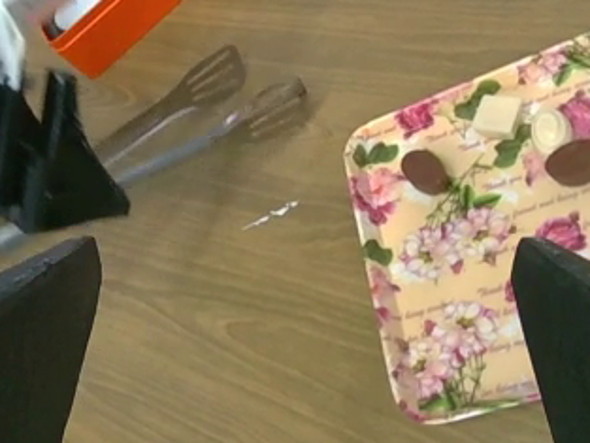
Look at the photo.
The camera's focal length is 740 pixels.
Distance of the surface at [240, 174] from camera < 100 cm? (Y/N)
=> Y
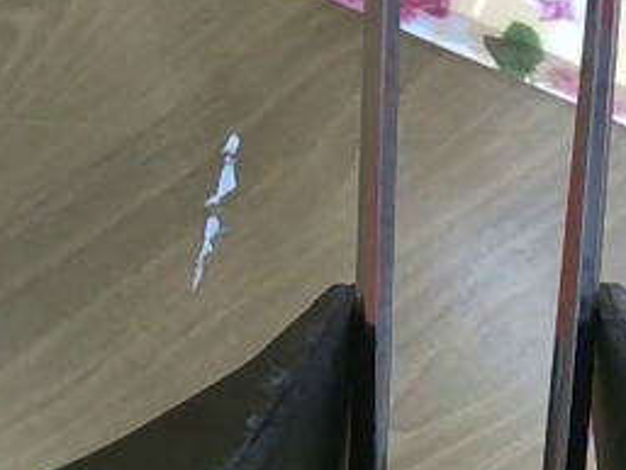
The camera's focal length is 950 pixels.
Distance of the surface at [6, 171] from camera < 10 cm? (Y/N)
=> N
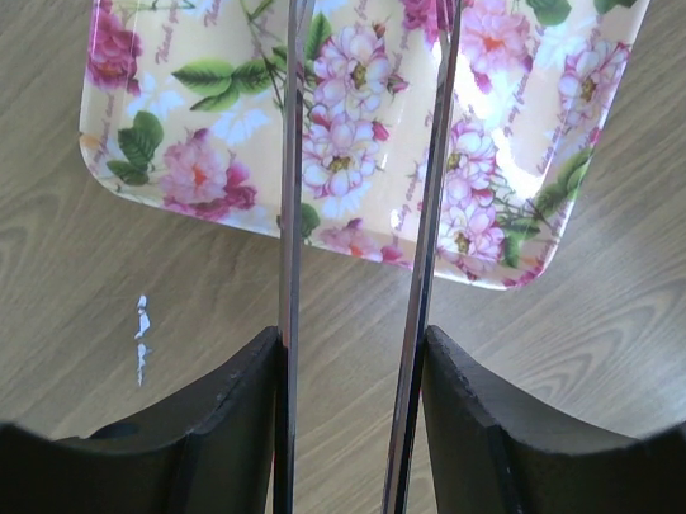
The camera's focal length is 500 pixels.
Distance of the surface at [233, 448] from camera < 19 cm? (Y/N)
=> Y
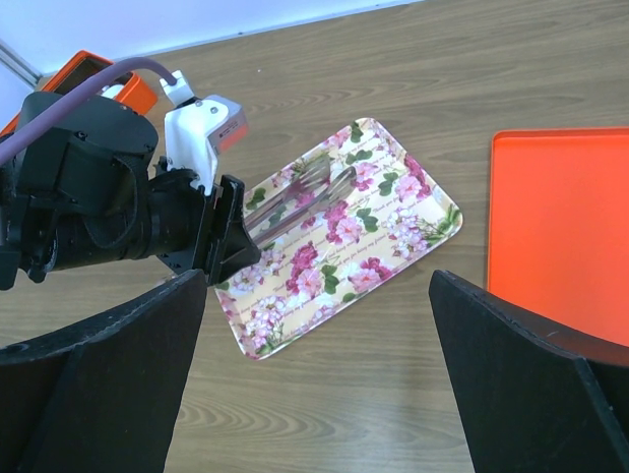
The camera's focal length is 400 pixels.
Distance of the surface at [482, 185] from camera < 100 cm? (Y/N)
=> Y
